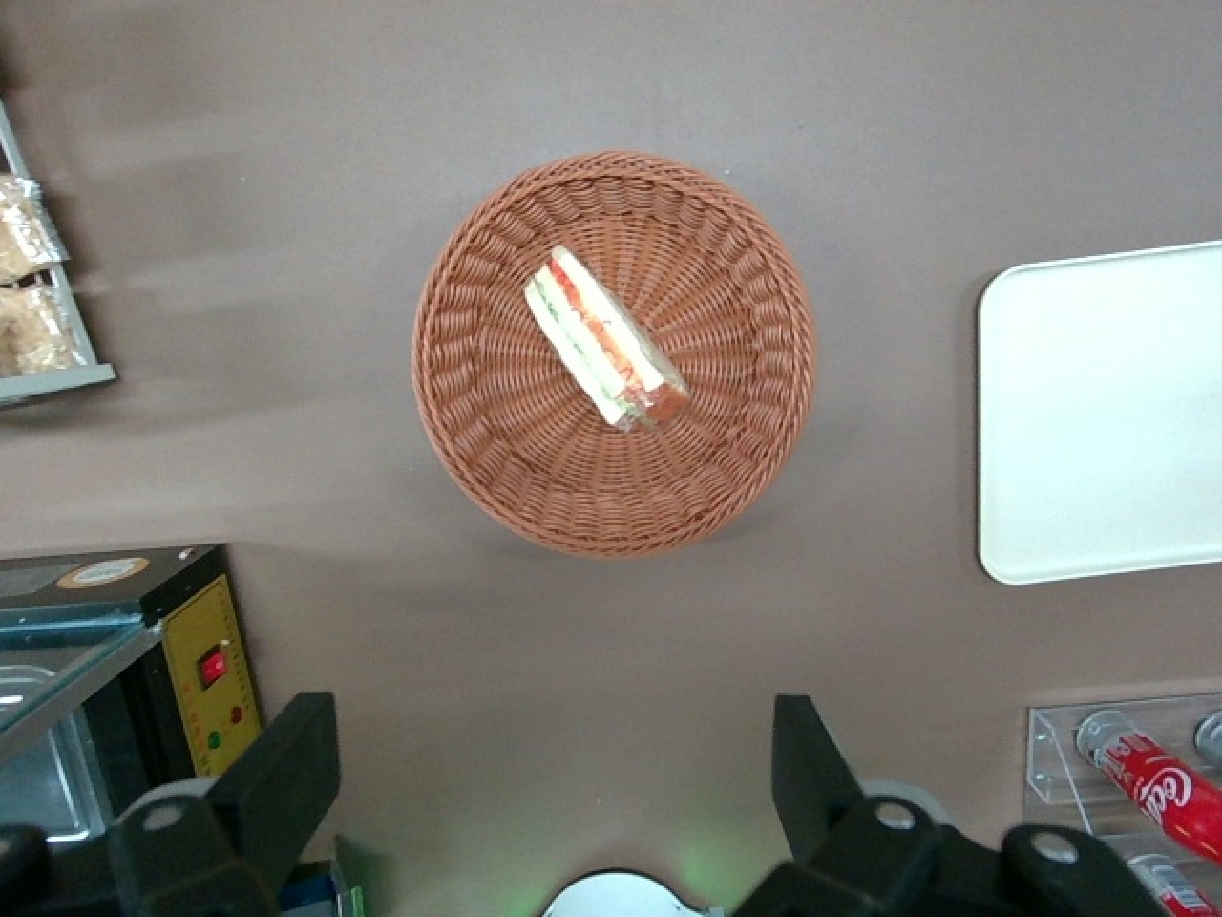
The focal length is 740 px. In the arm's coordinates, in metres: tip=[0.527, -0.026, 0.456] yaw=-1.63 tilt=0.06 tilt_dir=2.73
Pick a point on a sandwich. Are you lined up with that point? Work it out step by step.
Sandwich: pixel (606, 342)
Going straight down, the gripper lands at: (608, 411)
Offset right in the image ≈ 0.001 m
Offset up in the image ≈ 0.061 m
Image right, in the arm's axes = (cos(yaw), sin(yaw)) = (cos(-1.63), sin(-1.63)) = (-0.059, -0.998)
Image up, in the arm's axes = (-sin(yaw), cos(yaw)) = (0.998, -0.059)
Move = offset right × image right + offset up × image up = 0.001 × (-0.059, -0.998) + 0.061 × (0.998, -0.059) = (0.061, -0.005) m
Target = tip + move = (0.527, -0.026) + (0.061, -0.005) = (0.588, -0.031) m
Distance to move = √(0.061² + (-0.005)²) = 0.061 m
Lined up (within 0.02 m)? 0.061 ≥ 0.02, so no
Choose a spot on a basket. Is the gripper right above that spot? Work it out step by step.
Basket: pixel (478, 411)
Going straight down, the gripper lands at: (608, 411)
Offset right in the image ≈ -0.103 m
Offset up in the image ≈ 0.004 m
Image right, in the arm's axes = (cos(yaw), sin(yaw)) = (cos(-1.63), sin(-1.63)) = (-0.059, -0.998)
Image up, in the arm's axes = (-sin(yaw), cos(yaw)) = (0.998, -0.059)
Move = offset right × image right + offset up × image up = -0.103 × (-0.059, -0.998) + 0.004 × (0.998, -0.059) = (0.010, 0.103) m
Target = tip + move = (0.527, -0.026) + (0.010, 0.103) = (0.537, 0.077) m
Distance to move = √(0.010² + 0.103²) = 0.103 m
Lined up (within 0.02 m)? 0.103 ≥ 0.02, so no
